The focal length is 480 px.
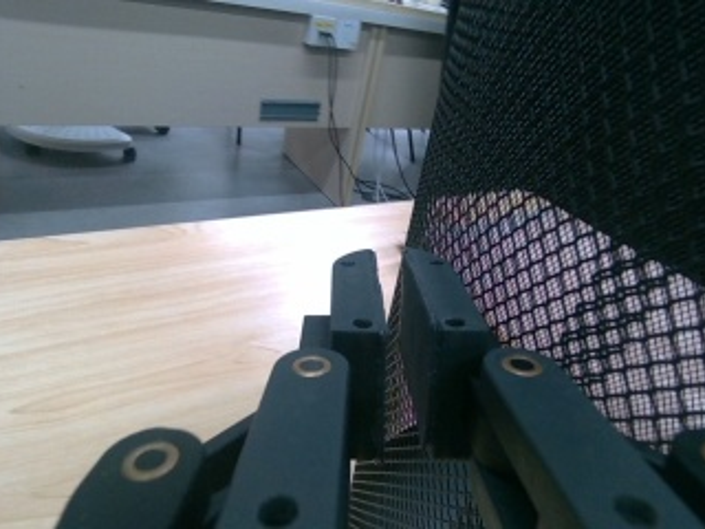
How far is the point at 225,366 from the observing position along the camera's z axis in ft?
1.021

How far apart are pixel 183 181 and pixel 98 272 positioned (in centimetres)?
153.8

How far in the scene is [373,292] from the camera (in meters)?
0.091

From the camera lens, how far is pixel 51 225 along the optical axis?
141.3 centimetres

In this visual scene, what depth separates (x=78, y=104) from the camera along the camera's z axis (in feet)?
4.120

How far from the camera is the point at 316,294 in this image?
0.401m

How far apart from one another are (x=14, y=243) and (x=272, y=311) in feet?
0.704

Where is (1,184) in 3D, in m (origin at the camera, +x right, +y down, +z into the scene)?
(-1.165, -0.266, 1.543)

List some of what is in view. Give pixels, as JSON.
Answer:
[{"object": "mesh wall", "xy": [644, 166]}]

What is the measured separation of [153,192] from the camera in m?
1.685

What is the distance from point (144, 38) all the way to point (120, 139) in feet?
2.083

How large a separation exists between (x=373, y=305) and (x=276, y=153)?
7.266 feet

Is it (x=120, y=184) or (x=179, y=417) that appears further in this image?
(x=120, y=184)

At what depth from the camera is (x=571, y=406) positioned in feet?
0.204

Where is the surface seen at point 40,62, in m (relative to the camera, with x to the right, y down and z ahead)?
(-0.777, -0.502, 1.163)

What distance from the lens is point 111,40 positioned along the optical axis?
1.207 metres

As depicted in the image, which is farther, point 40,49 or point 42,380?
point 40,49

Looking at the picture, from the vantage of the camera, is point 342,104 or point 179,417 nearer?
point 179,417
